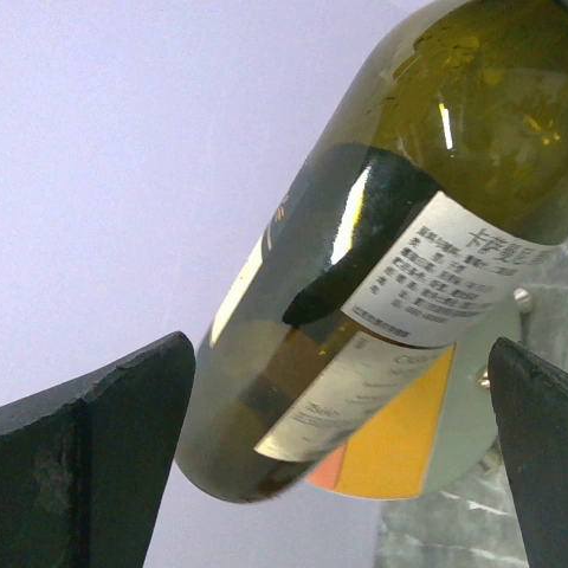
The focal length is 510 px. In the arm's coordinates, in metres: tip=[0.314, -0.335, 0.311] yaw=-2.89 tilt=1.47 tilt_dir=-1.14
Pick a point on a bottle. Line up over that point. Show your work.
Bottle: at (430, 237)
Going straight down, the gripper lands at: (339, 347)
Error right in the picture ≈ 0.045 m
Error up in the picture ≈ 0.014 m
Picture right, in the arm's axes = (cos(yaw), sin(yaw)) = (cos(-2.89), sin(-2.89)) = (-0.969, -0.249)
Picture up, in the arm's axes = (-sin(yaw), cos(yaw)) = (0.249, -0.969)
Move = error right × picture right + error up × picture up = 0.045 × (-0.969, -0.249) + 0.014 × (0.249, -0.969) = (-0.040, -0.025) m
New position = tip + move = (0.314, -0.335) + (-0.040, -0.025) = (0.274, -0.360) m
Distance to move = √((-0.040)² + (-0.025)²) = 0.047 m
Lined up before the move (within 0.02 m)? 0.047 ≥ 0.02, so no
